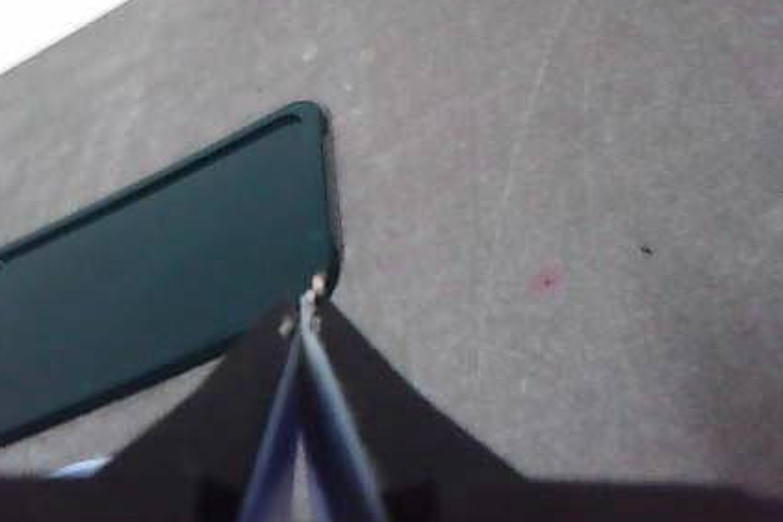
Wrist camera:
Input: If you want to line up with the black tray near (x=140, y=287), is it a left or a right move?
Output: left
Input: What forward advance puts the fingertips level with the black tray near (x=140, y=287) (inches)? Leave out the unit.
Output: 11.6
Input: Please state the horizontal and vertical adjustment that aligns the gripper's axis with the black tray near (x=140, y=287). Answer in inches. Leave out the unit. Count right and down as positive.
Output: (-3.5, 6.3)
